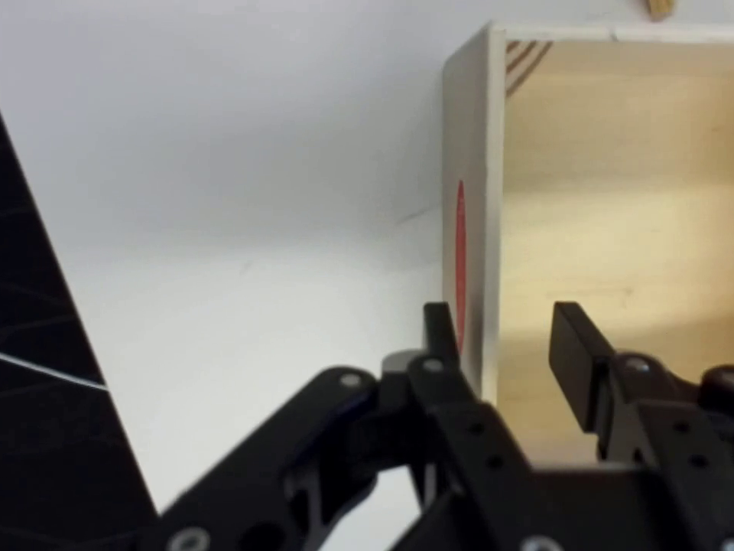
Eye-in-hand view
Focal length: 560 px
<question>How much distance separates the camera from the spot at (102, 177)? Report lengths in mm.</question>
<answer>197 mm.</answer>
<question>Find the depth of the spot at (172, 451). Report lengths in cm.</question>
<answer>22.3 cm.</answer>
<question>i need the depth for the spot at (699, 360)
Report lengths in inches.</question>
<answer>9.0 in.</answer>
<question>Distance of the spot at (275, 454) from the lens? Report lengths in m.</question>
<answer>0.097 m.</answer>
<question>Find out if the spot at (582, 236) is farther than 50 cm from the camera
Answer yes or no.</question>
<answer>No.</answer>
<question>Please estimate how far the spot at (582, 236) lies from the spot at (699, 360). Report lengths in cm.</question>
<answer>7.8 cm.</answer>
